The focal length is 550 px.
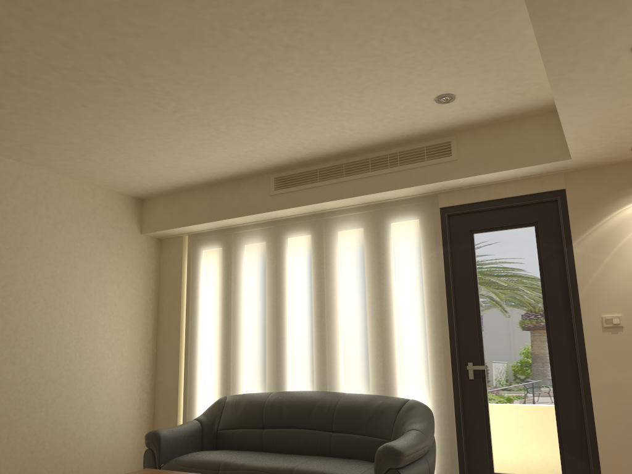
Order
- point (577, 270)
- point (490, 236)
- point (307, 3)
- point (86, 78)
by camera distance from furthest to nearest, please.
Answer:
1. point (490, 236)
2. point (577, 270)
3. point (86, 78)
4. point (307, 3)

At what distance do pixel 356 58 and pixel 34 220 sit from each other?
3.41m

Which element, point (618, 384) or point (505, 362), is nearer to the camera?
point (618, 384)

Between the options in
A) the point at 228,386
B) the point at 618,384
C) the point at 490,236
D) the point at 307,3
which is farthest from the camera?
the point at 228,386

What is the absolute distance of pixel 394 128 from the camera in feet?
14.5

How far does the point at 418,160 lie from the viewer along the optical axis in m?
4.63

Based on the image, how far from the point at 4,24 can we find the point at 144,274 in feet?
11.6

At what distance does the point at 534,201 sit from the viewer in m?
4.40

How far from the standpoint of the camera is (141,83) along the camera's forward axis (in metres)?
3.60

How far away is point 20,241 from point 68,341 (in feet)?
3.40

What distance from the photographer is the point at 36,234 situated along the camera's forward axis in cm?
501

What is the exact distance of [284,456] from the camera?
4.26 m

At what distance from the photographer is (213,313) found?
5779 millimetres

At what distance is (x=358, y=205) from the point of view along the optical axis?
16.8ft

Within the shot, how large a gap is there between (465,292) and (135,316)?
11.4 ft

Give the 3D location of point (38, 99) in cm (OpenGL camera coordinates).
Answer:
(-192, 95, -378)

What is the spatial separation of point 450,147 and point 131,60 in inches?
104

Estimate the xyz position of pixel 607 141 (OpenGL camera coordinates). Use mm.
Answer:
(1973, 649, -3703)

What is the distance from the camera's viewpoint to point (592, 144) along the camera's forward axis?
3.76 meters

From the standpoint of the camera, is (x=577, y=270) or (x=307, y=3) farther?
(x=577, y=270)

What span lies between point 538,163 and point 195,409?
4.05 m

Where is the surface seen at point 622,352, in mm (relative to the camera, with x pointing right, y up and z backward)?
(2196, -825, -3922)

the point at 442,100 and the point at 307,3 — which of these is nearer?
the point at 307,3
